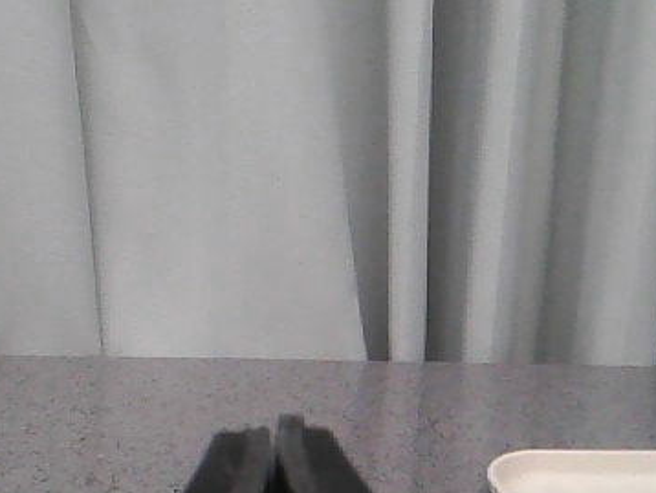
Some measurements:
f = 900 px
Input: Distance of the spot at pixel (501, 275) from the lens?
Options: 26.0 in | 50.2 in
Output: 26.0 in
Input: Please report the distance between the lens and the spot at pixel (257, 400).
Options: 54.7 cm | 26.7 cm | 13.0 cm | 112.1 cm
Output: 54.7 cm
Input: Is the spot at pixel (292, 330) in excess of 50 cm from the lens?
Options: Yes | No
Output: Yes
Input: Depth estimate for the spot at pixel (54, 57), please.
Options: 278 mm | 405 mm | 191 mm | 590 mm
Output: 590 mm
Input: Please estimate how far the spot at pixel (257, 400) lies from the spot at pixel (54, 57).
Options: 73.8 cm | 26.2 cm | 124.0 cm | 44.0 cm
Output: 26.2 cm
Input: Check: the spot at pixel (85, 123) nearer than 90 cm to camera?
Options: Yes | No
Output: Yes
